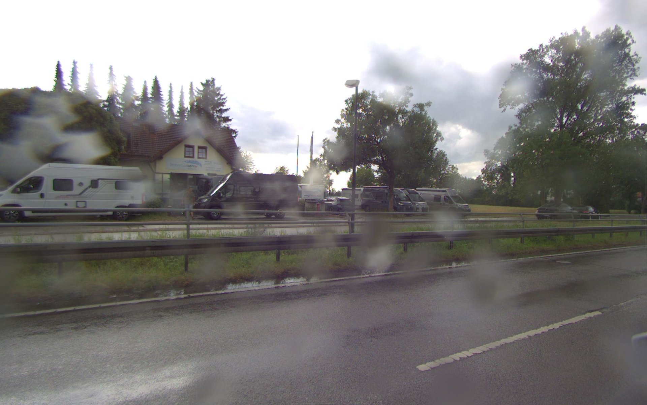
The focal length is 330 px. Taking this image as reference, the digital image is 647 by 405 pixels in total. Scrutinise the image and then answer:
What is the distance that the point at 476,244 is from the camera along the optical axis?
35.9ft

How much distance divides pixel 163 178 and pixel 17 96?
1256cm

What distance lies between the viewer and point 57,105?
685 inches

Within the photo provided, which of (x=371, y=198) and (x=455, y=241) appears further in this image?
(x=371, y=198)

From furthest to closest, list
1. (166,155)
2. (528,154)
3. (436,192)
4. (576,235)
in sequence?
(528,154) → (436,192) → (166,155) → (576,235)

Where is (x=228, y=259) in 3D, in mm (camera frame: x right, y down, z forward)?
(-2168, 1165, 7385)

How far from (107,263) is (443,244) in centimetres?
928

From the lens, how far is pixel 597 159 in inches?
2147

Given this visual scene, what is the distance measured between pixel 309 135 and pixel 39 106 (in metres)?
16.7

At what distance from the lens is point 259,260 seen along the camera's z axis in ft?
24.8

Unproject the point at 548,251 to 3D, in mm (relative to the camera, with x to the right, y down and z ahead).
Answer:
(7378, 1469, 11012)

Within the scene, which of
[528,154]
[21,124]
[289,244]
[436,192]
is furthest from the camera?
[528,154]

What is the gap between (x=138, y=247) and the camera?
5.95 meters

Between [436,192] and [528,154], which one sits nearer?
[436,192]

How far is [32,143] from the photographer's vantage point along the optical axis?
16.2m

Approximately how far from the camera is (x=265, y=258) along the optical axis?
25.3ft

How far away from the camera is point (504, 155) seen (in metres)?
44.2

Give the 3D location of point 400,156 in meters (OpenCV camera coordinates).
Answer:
(6.33, -3.95, 28.18)

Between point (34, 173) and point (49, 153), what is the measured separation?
2882mm

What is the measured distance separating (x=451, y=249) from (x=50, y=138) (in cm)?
1938

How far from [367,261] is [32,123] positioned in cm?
1867

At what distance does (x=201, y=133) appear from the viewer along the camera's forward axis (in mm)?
30459

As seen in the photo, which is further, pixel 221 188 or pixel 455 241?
pixel 221 188
